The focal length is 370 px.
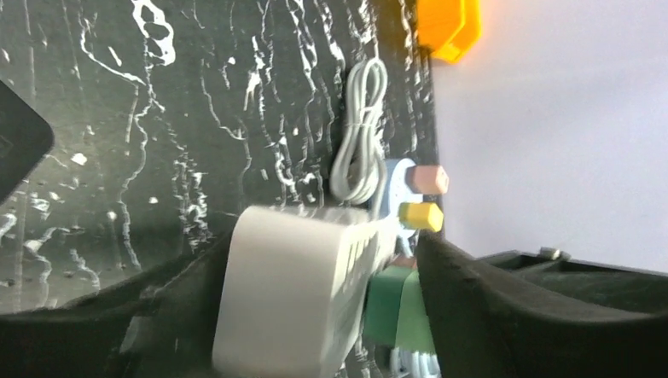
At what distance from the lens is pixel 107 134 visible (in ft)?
0.703

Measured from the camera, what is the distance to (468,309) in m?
0.092

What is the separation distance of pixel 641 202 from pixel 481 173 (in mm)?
251

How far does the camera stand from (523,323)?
0.216ft

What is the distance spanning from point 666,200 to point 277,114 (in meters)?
0.628

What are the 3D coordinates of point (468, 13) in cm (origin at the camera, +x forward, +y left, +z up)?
(65.9, -24.3, 31.6)

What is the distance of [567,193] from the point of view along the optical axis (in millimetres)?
643

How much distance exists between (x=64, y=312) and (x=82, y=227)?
0.557ft

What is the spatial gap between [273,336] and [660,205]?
0.717 m

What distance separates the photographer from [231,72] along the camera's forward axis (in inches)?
11.45

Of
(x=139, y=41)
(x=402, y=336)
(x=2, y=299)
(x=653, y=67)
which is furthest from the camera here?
(x=653, y=67)

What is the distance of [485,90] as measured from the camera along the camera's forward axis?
680 millimetres

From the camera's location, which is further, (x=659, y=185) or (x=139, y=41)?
(x=659, y=185)

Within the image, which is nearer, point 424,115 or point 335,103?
point 335,103

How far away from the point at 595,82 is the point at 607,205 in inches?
8.09

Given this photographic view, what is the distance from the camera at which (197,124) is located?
10.41 inches

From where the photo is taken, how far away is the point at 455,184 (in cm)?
74.7

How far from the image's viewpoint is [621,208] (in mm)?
605

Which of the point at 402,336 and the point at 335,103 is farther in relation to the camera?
the point at 335,103

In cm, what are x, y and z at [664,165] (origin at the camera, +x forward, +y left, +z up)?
(56.6, -51.4, 3.7)

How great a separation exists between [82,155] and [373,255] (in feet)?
0.561

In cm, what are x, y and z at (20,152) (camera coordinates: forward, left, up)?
(15.2, 13.1, 1.5)

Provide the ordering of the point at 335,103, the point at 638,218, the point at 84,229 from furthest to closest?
the point at 638,218 → the point at 335,103 → the point at 84,229
